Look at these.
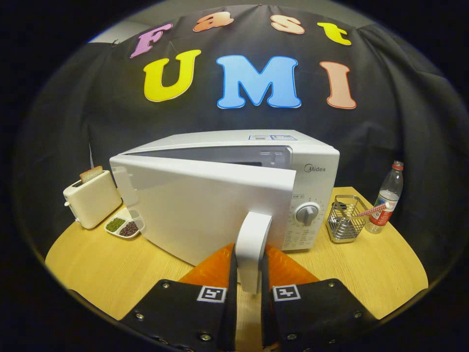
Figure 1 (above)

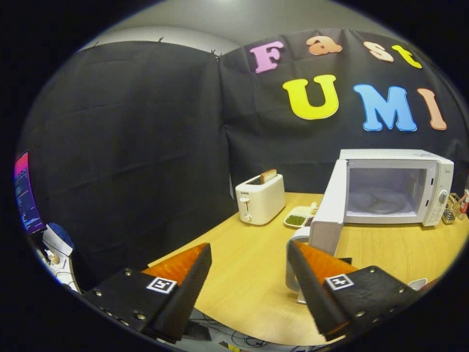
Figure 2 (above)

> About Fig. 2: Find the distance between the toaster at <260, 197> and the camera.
51.1 cm
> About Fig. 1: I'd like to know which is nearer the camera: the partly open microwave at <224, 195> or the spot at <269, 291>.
the spot at <269, 291>
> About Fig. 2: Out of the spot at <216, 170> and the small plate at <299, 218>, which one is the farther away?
the spot at <216, 170>
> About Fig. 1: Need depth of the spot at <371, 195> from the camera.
59.1 cm
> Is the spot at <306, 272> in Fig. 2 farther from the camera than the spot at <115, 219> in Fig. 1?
no
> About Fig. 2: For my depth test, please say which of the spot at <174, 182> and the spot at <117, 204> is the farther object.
the spot at <174, 182>
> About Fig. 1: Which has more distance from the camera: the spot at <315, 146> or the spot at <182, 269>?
the spot at <182, 269>
